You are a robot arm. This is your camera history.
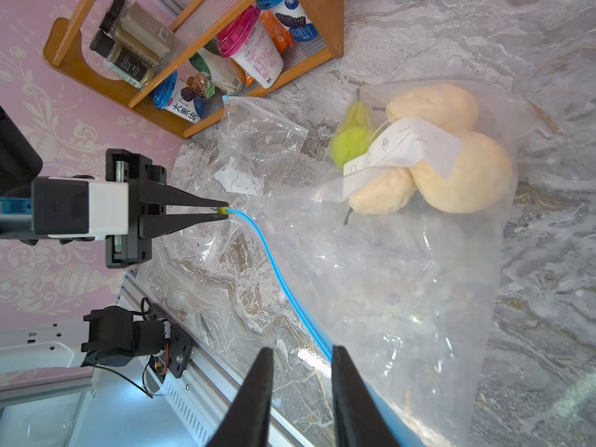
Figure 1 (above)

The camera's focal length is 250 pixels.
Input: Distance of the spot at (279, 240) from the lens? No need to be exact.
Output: 43 cm
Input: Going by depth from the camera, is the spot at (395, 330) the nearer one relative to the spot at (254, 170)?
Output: yes
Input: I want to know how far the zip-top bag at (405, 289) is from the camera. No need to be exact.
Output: 29 cm
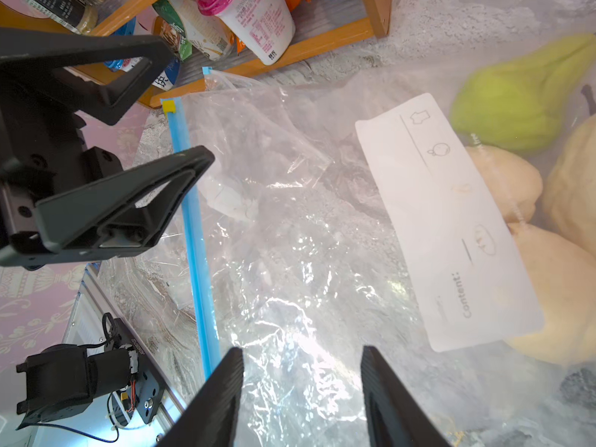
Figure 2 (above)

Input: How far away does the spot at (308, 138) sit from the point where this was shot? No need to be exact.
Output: 33 cm
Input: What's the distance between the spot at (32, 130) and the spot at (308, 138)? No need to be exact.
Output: 26 cm
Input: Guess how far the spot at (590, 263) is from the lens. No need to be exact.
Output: 14 cm
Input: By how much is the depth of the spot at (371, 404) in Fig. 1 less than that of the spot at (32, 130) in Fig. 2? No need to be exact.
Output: 6 cm
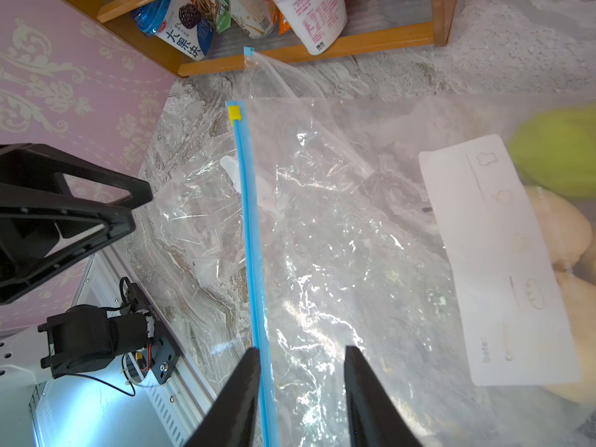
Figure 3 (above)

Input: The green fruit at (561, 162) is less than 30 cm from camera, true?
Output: yes
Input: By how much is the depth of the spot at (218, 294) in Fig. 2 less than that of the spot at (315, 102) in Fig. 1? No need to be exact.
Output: 7 cm
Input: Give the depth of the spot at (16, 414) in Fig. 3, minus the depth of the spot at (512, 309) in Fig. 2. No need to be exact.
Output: 64 cm
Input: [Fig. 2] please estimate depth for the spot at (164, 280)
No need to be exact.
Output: 46 cm
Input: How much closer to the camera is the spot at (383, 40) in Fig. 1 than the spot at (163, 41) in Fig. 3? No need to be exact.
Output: 6 cm
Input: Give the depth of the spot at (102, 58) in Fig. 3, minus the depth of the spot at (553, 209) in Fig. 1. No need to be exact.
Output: 27 cm
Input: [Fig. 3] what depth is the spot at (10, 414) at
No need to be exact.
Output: 75 cm
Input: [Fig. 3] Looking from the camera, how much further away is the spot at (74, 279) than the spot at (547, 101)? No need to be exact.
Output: 43 cm
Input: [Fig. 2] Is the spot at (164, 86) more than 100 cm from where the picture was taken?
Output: no
